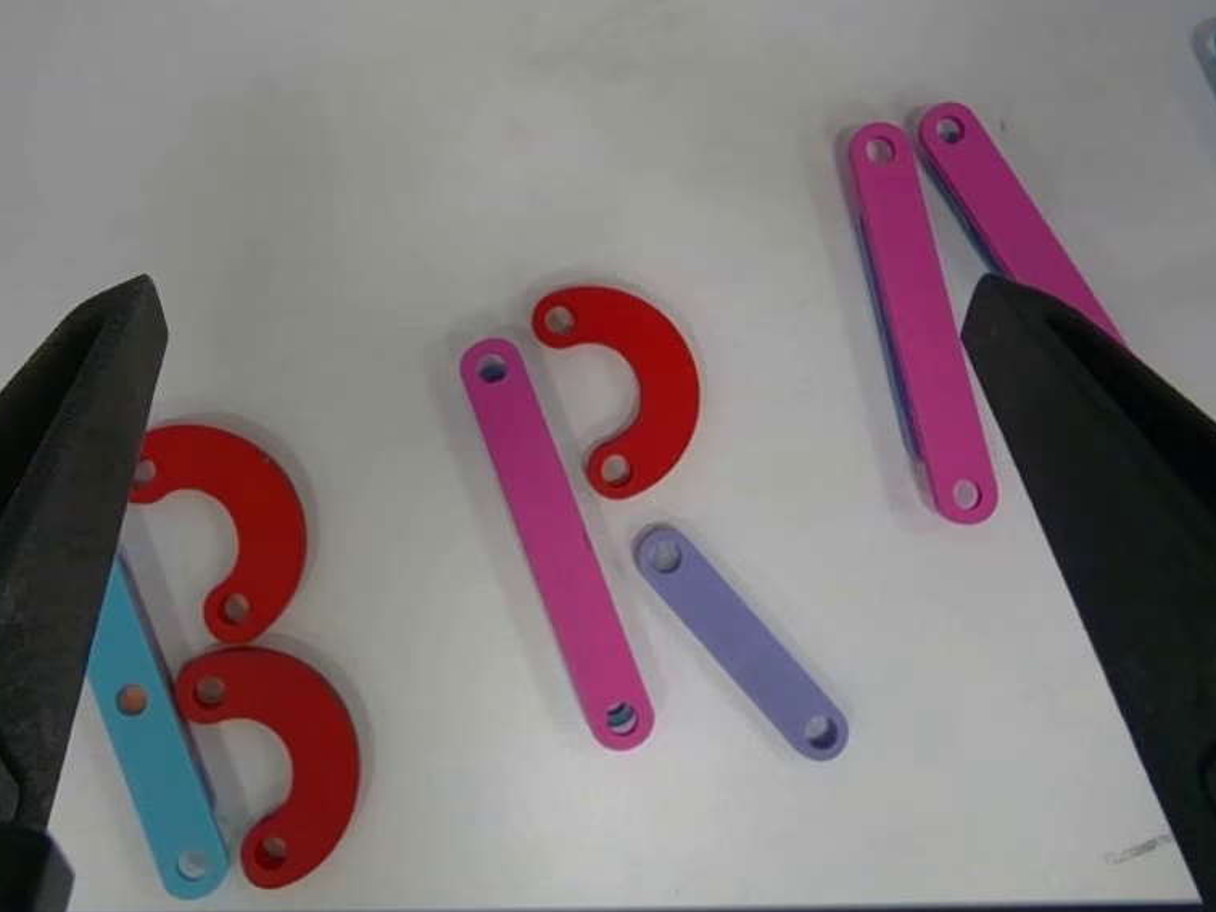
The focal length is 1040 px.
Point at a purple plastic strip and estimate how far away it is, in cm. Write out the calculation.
Pixel: (798, 709)
Edges: (643, 532), (838, 753)
Span in the image = sqrt((838 - 643)^2 + (753 - 532)^2) = 295 px
Physical span ≈ 9.1 cm
Depth = focal length * physical span / span in the image = 1040 * 9.1 / 295 = 32.1 cm
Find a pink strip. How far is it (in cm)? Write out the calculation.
Pixel: (533, 476)
Edges: (483, 340), (631, 746)
Span in the image = sqrt((631 - 483)^2 + (746 - 340)^2) = 432 px
Physical span ≈ 13.1 cm
Depth = focal length * physical span / span in the image = 1040 * 13.1 / 432 = 31.5 cm
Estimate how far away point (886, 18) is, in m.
0.353
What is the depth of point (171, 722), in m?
0.304
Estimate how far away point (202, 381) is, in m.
0.329
